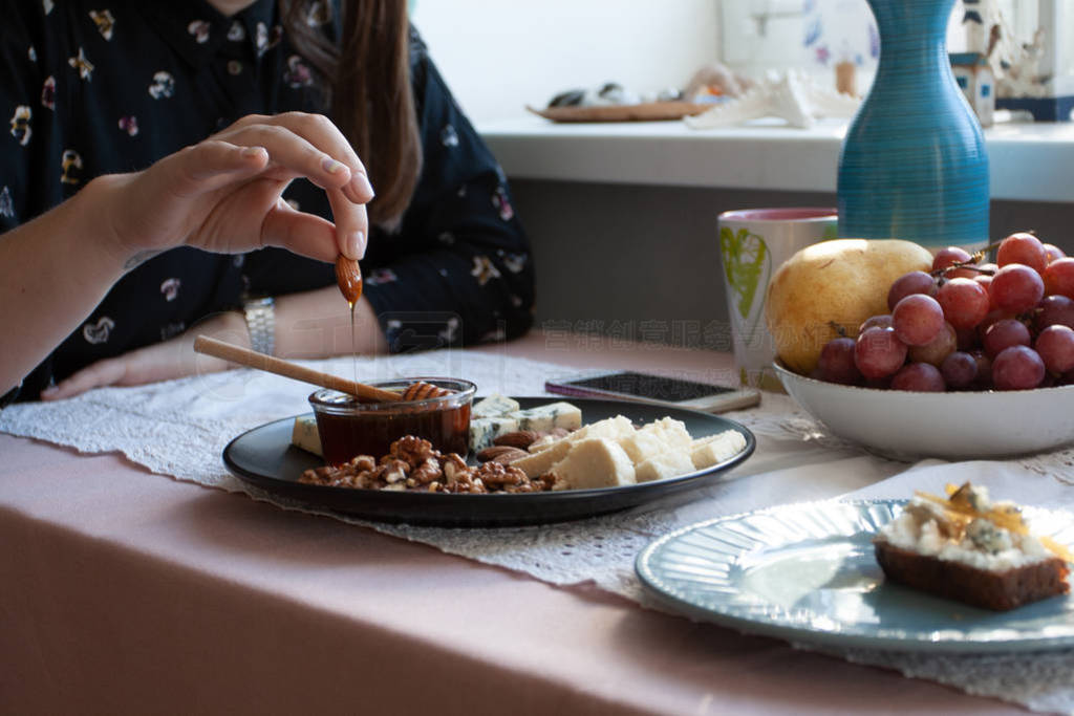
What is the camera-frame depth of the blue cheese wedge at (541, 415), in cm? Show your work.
Edges: (510, 416), (581, 411)
Actual span parallel to the image plane ≈ 5.5 cm
Span in pixels = √((581 - 510)² + (416 - 411)²) = 71 px
Focal length ≈ 1180 px
Distance = focal length · actual span / span in pixels = 1180 · 5.5 / 71 = 91.4 cm
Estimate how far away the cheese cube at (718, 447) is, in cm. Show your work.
Edges: (690, 457), (746, 441)
Actual span parallel to the image plane ≈ 3.8 cm
Span in pixels = √((746 - 690)² + (457 - 441)²) = 58 px
Distance = focal length · actual span / span in pixels = 1180 · 3.8 / 58 = 77.3 cm
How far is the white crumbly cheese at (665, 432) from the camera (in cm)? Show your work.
Edges: (642, 425), (692, 442)
Actual span parallel to the image plane ≈ 3.5 cm
Span in pixels = √((692 - 642)² + (442 - 425)²) = 53 px
Distance = focal length · actual span / span in pixels = 1180 · 3.5 / 53 = 77.9 cm
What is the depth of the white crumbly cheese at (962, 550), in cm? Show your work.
Edges: (893, 518), (1058, 557)
Actual span parallel to the image plane ≈ 7.7 cm
Span in pixels = √((1058 - 893)² + (557 - 518)²) = 170 px
Distance = focal length · actual span / span in pixels = 1180 · 7.7 / 170 = 53.4 cm
